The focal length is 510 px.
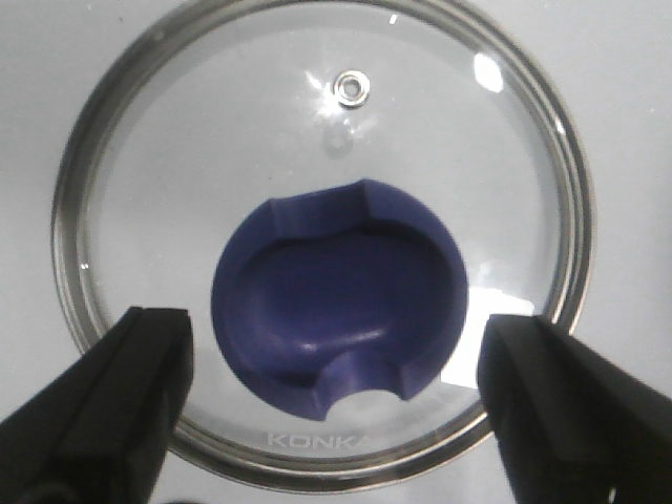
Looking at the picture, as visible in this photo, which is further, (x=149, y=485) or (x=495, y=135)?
(x=495, y=135)

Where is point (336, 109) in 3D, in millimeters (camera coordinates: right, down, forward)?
(0, -40, 173)

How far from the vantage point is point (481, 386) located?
10.5cm

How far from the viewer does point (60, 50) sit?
0.538 ft

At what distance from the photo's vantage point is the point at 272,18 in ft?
0.542

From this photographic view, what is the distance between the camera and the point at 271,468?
0.629ft

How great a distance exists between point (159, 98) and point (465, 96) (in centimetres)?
10.2

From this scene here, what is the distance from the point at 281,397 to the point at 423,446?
0.093 m

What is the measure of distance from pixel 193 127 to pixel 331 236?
7.5 cm

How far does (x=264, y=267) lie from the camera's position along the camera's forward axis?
125 millimetres

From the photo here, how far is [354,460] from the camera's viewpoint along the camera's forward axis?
0.645ft

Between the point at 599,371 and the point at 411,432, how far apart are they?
0.128 m

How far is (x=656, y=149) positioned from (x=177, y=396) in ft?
0.579

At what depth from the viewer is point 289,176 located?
0.578 ft

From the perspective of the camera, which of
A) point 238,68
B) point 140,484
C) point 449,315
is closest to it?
point 140,484

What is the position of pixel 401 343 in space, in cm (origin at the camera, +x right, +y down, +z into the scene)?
(1.6, 2.9, 12.9)

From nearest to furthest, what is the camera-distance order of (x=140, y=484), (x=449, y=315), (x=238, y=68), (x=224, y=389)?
1. (x=140, y=484)
2. (x=449, y=315)
3. (x=238, y=68)
4. (x=224, y=389)

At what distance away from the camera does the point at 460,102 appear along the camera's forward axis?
0.574 feet

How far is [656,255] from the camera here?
0.190 meters

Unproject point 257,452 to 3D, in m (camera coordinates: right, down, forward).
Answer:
(-0.030, 0.084, 0.194)

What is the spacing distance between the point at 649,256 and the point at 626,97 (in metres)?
0.059

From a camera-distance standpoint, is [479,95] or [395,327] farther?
[479,95]

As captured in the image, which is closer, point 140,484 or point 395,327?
point 140,484
